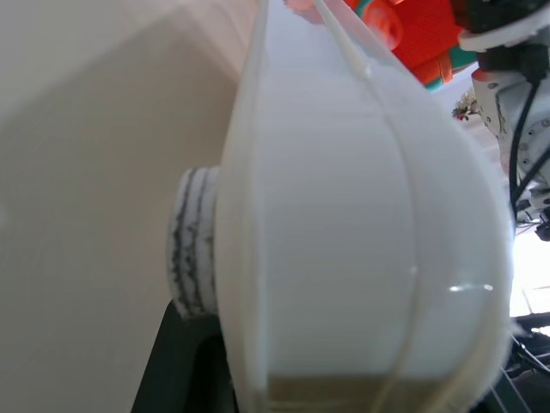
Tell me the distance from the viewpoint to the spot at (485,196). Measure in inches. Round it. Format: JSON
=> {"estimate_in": 3}
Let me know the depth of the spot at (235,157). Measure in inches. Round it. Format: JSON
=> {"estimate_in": 3}
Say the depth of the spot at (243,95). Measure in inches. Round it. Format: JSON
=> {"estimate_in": 3}
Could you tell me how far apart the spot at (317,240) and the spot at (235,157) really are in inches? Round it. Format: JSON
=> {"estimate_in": 1}
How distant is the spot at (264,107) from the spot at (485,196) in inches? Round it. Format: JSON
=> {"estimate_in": 2}
